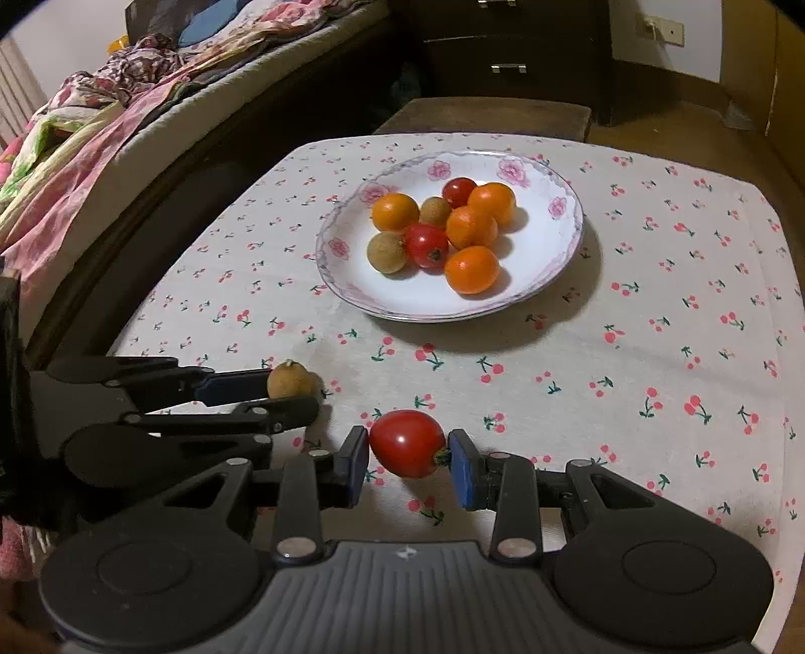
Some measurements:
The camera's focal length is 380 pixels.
(1) Depth reading at the brown stool? A rough figure will do.
Solution: 42 centimetres
(2) Depth reading at the loose brown longan? A rough figure will do.
Solution: 22 centimetres
(3) Depth reading at the red tomato? A rough figure will do.
Solution: 13 centimetres
(4) Depth reading at the white flowered plate? A rough figure will do.
Solution: 21 centimetres
(5) Before I do anything, I need to know how wide the red tomato is. A rough figure will do.
Solution: 3 centimetres
(6) Please give distance of the red tomato @ x=408, y=443 from the loose brown longan @ x=295, y=381. A rough figure will do.
Solution: 11 centimetres
